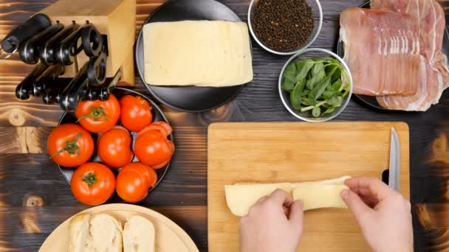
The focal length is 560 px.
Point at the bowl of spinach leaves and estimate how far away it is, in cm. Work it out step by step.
Position in the image: (315, 85)
Opposite edges: (314, 48), (316, 121)
Span in the image = sqrt((316 - 314)**2 + (121 - 48)**2) = 73 px
True span ~ 11.5 cm
Depth = focal length * true span / span in the image = 560 * 11.5 / 73 = 88.2 cm
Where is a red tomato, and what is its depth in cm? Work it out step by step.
Position in the image: (70, 145)
Opposite edges: (46, 141), (93, 149)
Span in the image = sqrt((93 - 46)**2 + (149 - 141)**2) = 48 px
True span ~ 7.2 cm
Depth = focal length * true span / span in the image = 560 * 7.2 / 48 = 84.0 cm
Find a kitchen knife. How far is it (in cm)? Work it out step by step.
Position in the image: (394, 161)
Opposite edges: (393, 128), (394, 189)
Span in the image = sqrt((394 - 393)**2 + (189 - 128)**2) = 61 px
True span ~ 9.5 cm
Depth = focal length * true span / span in the image = 560 * 9.5 / 61 = 87.2 cm
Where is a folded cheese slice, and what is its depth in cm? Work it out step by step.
Position in the image: (297, 189)
Opposite edges: (226, 197), (347, 188)
Span in the image = sqrt((347 - 226)**2 + (197 - 188)**2) = 121 px
True span ~ 18.3 cm
Depth = focal length * true span / span in the image = 560 * 18.3 / 121 = 84.7 cm
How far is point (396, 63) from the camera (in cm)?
87.6
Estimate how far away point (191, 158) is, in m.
0.93
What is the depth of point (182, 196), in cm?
92.7
